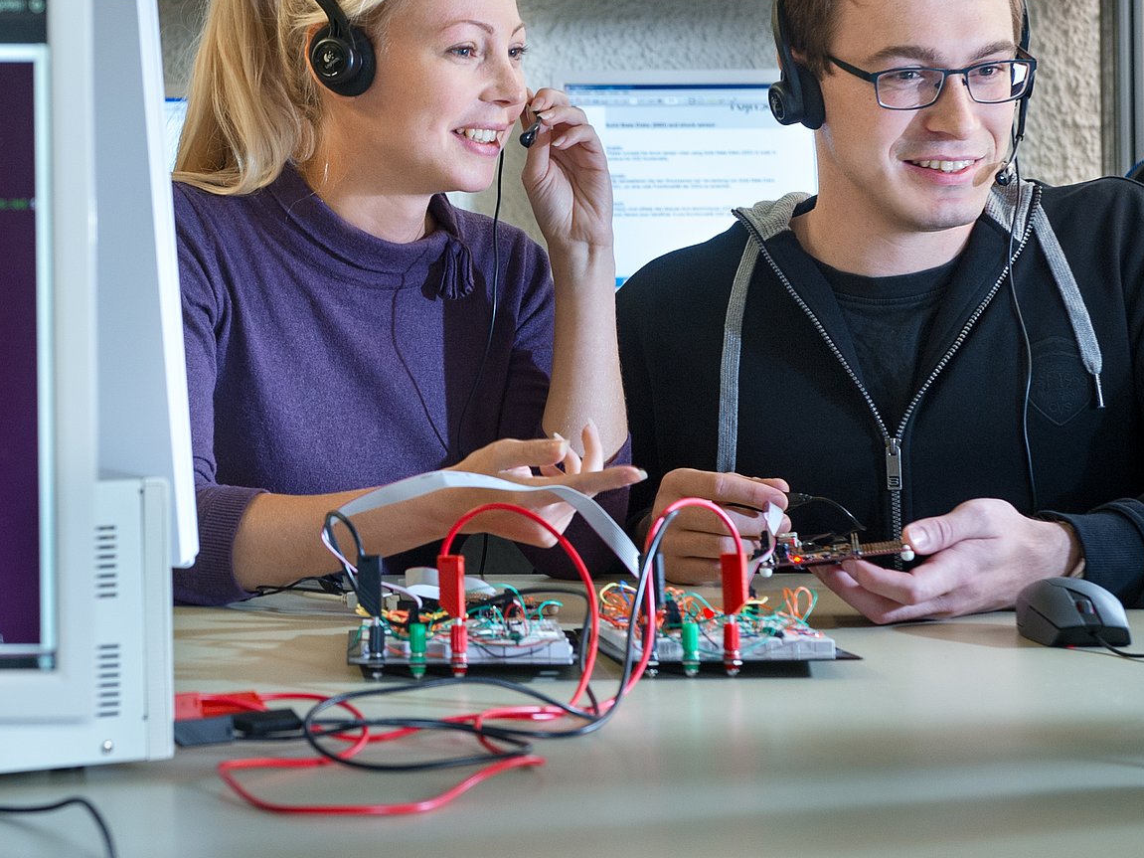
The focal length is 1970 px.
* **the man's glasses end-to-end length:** 0.14 metres
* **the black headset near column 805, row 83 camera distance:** 1.42 metres
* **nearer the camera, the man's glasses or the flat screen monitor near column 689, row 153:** The man's glasses
